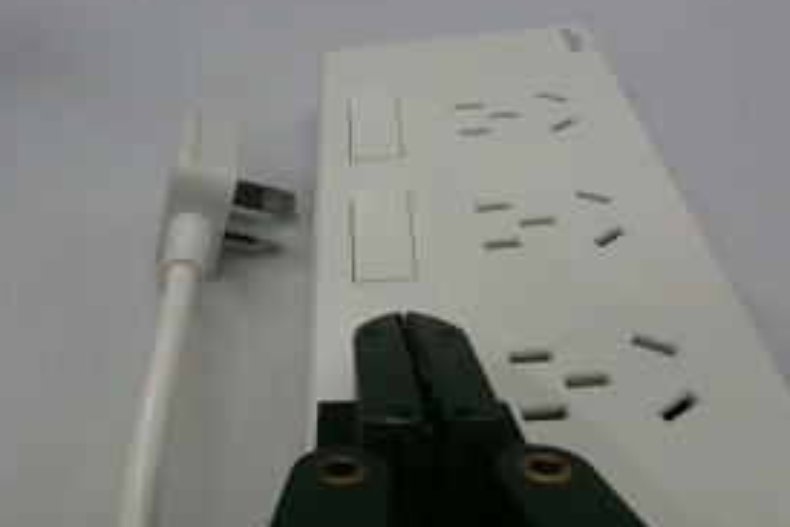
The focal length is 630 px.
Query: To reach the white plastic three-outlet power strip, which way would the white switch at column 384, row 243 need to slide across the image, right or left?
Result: Right
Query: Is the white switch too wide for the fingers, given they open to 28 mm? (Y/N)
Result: N
